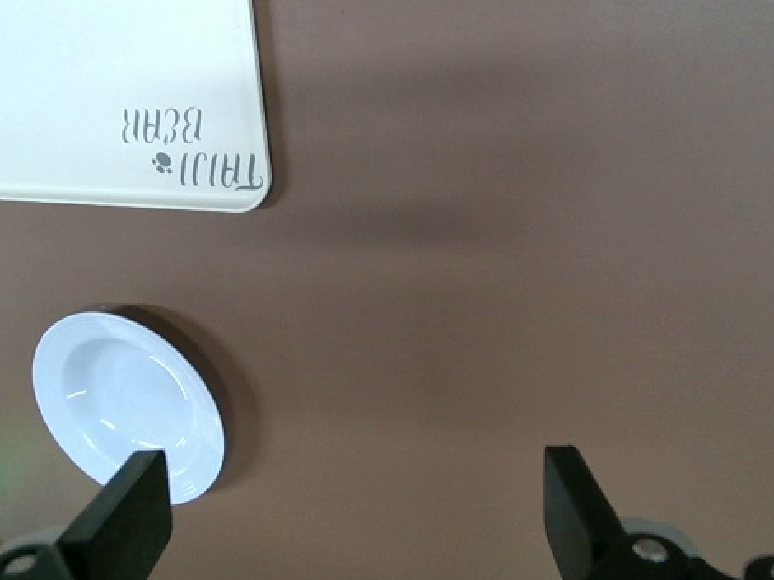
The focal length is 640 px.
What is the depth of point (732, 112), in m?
0.40
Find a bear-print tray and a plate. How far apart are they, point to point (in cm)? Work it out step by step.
Bear-print tray: at (65, 12), depth ~ 52.6 cm
Plate: at (117, 394), depth ~ 64.3 cm
Difference in the image plane ~ 34.9 cm
Depth difference = 64.3 - 52.6 = 11.7 cm
Straight-line distance = sqrt(difference in the image plane**2 + depth difference**2) = sqrt(34.9**2 + 11.7**2) = 36.8 cm
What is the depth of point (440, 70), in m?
0.45
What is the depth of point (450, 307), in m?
0.51
